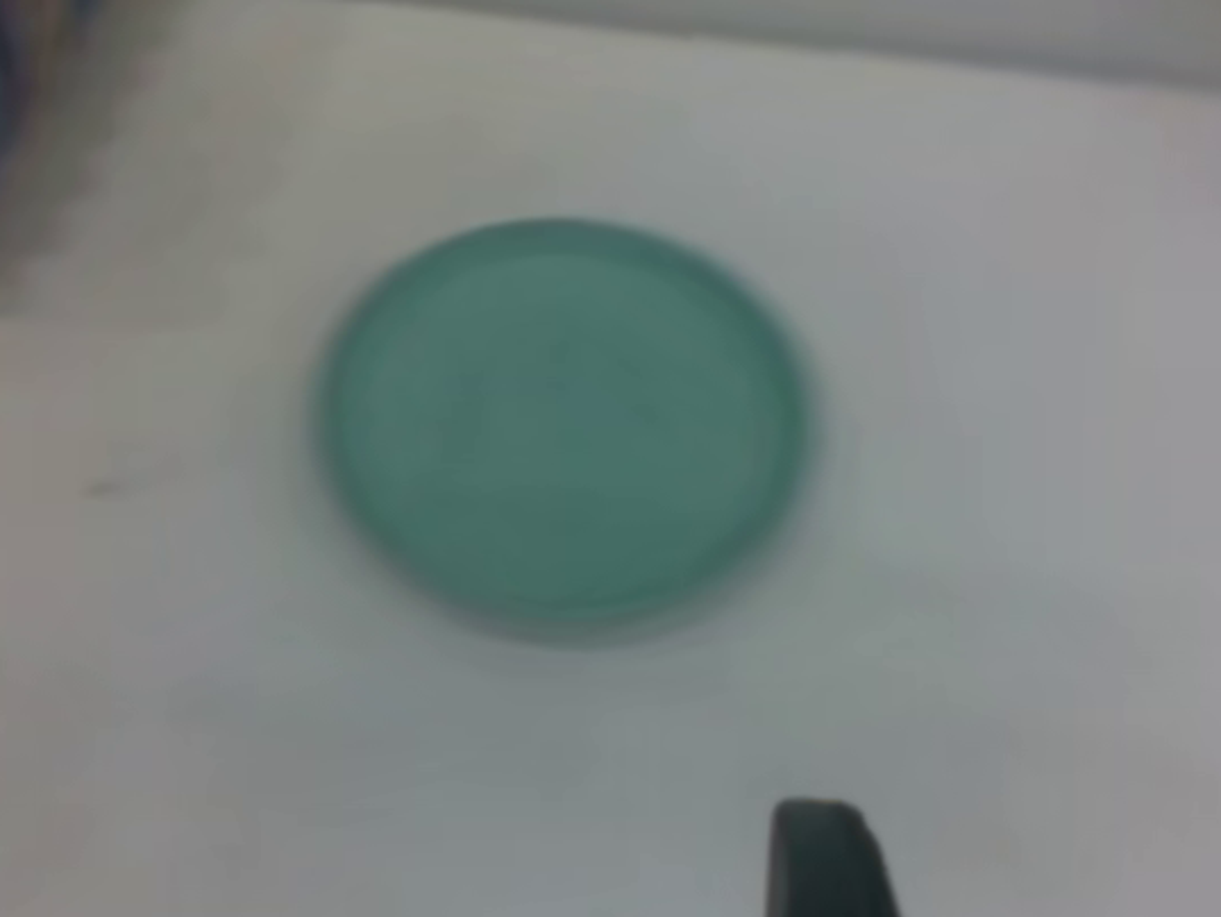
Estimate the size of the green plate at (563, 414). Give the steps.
True size ≈ 19.9 cm
Opposite edges: (321, 422), (806, 422)
Size in the image = 806 − 321 = 485 px
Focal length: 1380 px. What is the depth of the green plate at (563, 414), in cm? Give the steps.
Distance = focal length × true size ÷ size in the image = 1380 × 19.9 ÷ 485 = 56.6 cm
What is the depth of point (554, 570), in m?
0.53
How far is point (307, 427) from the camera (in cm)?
58.0
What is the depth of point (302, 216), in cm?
65.0
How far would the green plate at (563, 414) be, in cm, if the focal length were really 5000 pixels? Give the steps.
Distance = focal length × true size ÷ size in the image = 5000 × 19.9 ÷ 485 = 205.2 cm
